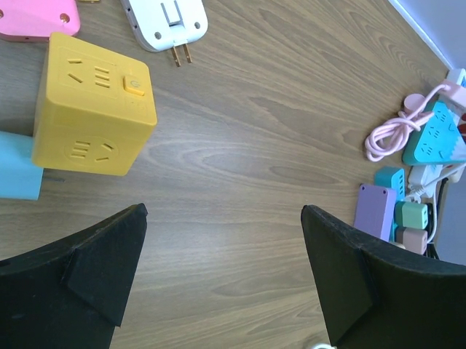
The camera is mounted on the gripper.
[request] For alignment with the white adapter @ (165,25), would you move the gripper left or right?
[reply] From what I can see, left.
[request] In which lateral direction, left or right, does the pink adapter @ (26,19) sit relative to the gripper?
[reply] From what I can see, left.
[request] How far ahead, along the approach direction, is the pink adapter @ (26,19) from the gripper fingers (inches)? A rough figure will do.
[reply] Still 4 in.
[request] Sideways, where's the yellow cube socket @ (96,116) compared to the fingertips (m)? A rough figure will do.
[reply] It comes to 0.07 m left.
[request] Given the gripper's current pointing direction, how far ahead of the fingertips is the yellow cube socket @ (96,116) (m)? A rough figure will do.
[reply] Estimated 0.04 m.
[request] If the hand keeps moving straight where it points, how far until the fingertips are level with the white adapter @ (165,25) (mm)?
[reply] 162 mm from the fingertips.
